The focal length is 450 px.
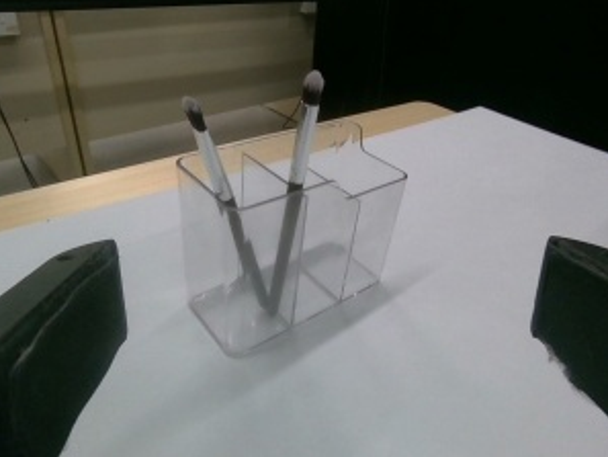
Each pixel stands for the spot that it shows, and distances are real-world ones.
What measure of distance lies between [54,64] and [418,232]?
49.27 inches

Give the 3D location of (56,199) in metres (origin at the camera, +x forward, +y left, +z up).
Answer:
(0.405, 0.232, 0.027)

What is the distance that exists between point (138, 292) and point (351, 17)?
4.316 feet

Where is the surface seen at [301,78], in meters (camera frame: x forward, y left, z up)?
(1.947, 0.011, 0.656)

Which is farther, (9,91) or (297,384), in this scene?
(9,91)

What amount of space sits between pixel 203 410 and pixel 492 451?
0.477 feet

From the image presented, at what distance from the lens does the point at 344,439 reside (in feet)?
0.721

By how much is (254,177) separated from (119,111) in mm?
1359

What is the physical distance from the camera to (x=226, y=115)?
2.114 meters

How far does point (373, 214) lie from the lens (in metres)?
0.268

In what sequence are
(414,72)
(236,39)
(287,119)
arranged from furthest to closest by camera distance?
1. (287,119)
2. (236,39)
3. (414,72)

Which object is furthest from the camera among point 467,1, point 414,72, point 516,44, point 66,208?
point 414,72

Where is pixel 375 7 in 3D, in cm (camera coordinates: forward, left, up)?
(138.6, -22.2, 68.9)

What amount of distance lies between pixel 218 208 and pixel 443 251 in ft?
0.723

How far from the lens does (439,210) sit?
41.5 centimetres

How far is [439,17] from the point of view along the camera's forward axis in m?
1.273

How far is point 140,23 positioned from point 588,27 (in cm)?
119.0

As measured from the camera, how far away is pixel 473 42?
1.207 metres

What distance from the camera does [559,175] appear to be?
1.634ft

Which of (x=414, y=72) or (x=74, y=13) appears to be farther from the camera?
(x=414, y=72)

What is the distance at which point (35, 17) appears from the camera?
1137mm

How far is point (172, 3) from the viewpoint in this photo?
0.996 metres
